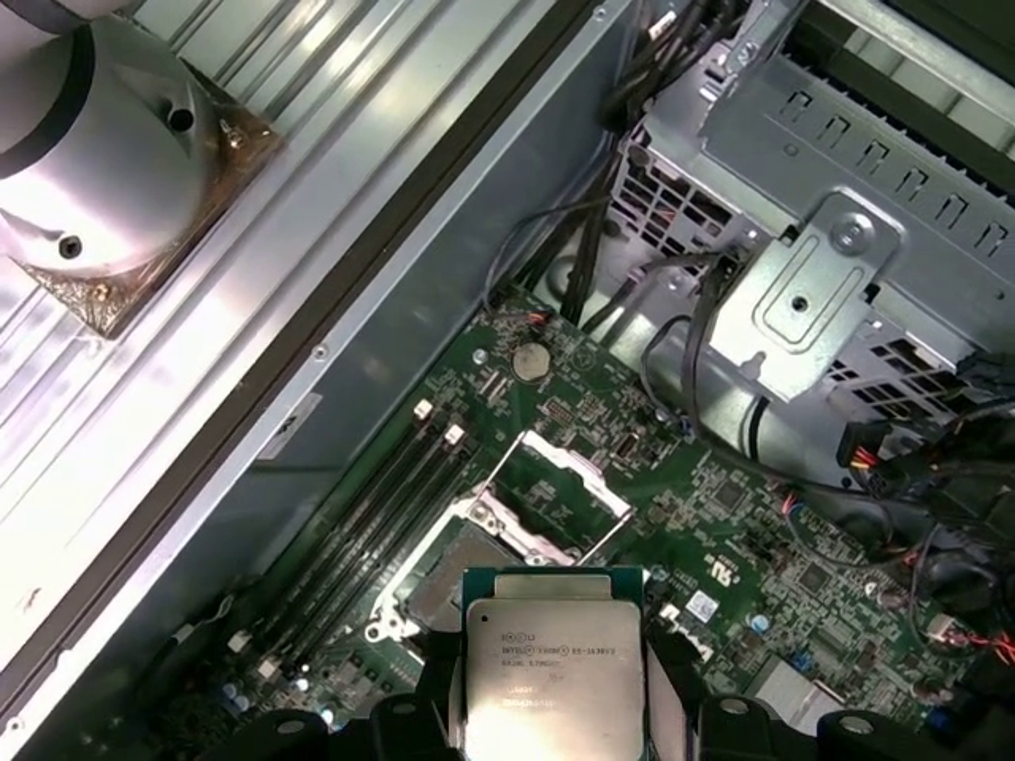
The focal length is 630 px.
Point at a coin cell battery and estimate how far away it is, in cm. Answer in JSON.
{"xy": [535, 359], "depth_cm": 32.8}
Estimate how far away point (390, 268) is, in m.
0.189
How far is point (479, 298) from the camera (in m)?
0.330
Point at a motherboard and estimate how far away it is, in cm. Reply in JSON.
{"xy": [746, 541], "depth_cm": 31.9}
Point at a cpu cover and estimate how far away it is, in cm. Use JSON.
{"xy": [559, 473], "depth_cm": 32.7}
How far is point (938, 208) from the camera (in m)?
0.252
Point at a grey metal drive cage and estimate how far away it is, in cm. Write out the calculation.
Location: (825, 303)
Opposite edges: (638, 131), (970, 351)
Size in pixels = √((970 - 638)² + (351 - 131)²) = 398 px
Actual size ≈ 16.1 cm
Distance from the camera = focal length · actual size / size in pixels = 630 · 16.1 / 398 = 25.5 cm
